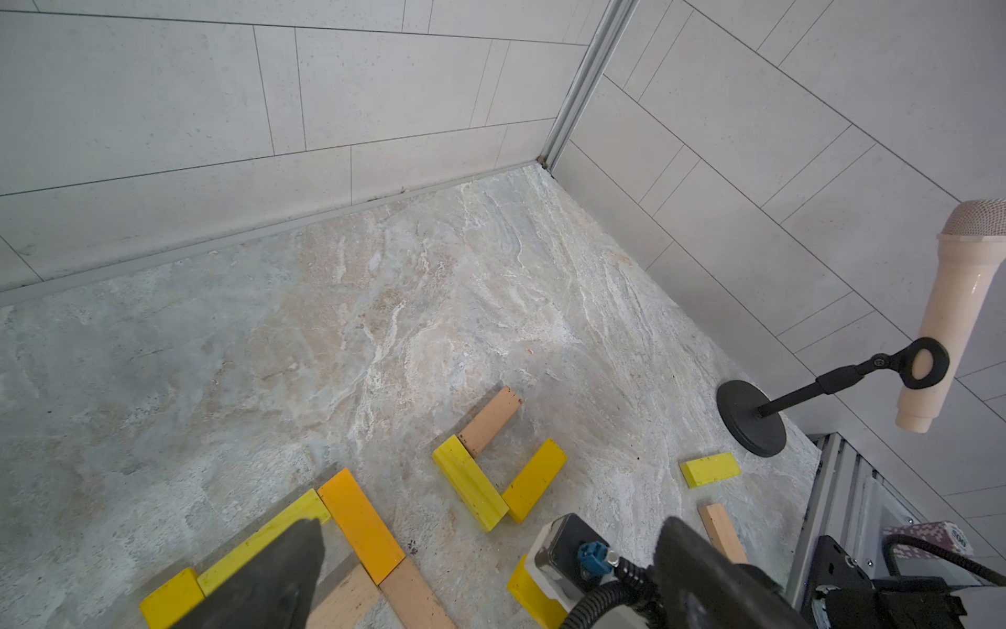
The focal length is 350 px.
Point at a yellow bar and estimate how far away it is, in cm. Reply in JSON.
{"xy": [372, 540], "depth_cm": 29.6}
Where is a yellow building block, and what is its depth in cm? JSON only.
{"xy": [714, 468], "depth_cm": 46.6}
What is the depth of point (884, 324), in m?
0.528
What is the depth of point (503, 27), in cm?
49.1
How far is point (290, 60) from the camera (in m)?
0.356
